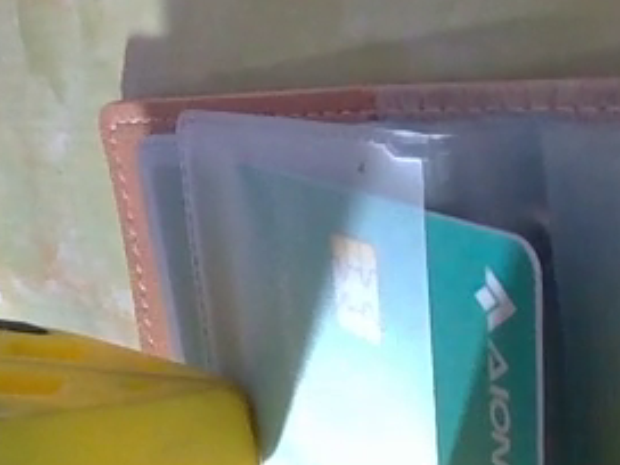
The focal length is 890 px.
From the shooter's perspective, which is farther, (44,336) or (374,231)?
(44,336)

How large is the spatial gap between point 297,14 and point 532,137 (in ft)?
0.128

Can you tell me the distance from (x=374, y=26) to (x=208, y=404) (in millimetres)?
53

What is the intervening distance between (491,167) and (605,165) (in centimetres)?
1.1

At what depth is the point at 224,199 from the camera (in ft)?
0.392

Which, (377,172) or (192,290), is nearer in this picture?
(377,172)

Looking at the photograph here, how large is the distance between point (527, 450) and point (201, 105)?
0.071 meters

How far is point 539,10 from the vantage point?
0.273ft

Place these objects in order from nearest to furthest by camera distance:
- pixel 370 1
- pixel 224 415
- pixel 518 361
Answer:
pixel 518 361 < pixel 370 1 < pixel 224 415

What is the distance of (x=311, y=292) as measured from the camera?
0.350 feet

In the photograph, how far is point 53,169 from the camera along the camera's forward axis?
0.553 ft

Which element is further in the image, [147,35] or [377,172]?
[147,35]

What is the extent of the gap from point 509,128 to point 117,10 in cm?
7.6

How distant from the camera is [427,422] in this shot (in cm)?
9.3

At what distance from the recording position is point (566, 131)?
80 mm

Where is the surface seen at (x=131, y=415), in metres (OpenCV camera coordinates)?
(-0.020, 0.021, 0.108)

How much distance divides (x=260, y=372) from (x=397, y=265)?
38 millimetres

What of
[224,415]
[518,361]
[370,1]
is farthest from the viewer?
[224,415]

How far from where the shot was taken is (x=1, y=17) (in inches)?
6.56

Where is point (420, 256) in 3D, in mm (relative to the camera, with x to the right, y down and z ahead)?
(11, 2, 87)

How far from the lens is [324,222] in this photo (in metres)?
0.101

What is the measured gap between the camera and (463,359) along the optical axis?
8.2cm

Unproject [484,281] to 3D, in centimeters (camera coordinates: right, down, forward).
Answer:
(1.6, 0.4, 7.9)
